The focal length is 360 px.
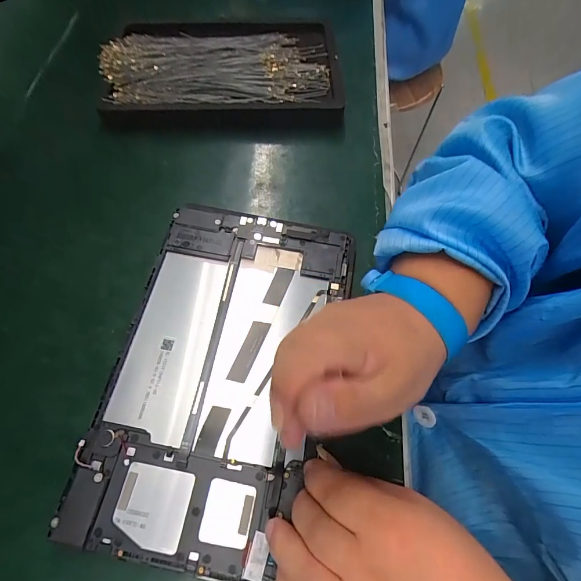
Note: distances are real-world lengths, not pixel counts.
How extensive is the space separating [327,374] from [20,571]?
0.222 metres

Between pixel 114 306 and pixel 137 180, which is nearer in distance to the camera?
pixel 114 306

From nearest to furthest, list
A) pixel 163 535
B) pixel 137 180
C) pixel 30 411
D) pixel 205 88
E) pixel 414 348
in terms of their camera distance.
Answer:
pixel 414 348 → pixel 163 535 → pixel 30 411 → pixel 137 180 → pixel 205 88

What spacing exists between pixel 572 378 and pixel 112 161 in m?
0.391

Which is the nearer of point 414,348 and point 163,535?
point 414,348

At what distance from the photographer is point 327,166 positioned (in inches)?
14.51

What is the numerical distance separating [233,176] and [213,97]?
0.304ft

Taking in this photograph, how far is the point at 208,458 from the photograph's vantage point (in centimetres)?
22.3

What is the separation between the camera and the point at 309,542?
0.177 m

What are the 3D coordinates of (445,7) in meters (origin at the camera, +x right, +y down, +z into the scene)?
(0.309, -0.564, 0.715)

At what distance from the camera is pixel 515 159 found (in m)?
0.222

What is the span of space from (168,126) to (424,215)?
269 mm

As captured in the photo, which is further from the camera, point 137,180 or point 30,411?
point 137,180

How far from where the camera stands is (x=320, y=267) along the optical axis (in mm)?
283

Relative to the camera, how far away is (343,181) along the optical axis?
0.359m

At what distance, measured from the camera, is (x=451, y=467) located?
0.919 feet

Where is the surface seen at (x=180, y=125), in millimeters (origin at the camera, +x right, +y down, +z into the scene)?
(-110, -165, 353)

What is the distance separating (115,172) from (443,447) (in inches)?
14.78

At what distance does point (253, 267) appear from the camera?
28.3 centimetres

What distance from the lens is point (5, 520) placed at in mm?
217

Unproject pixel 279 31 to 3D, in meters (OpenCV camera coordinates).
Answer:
(-0.013, -0.308, 0.422)

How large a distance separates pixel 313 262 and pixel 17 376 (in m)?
0.234

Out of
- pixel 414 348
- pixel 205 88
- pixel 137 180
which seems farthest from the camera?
pixel 205 88
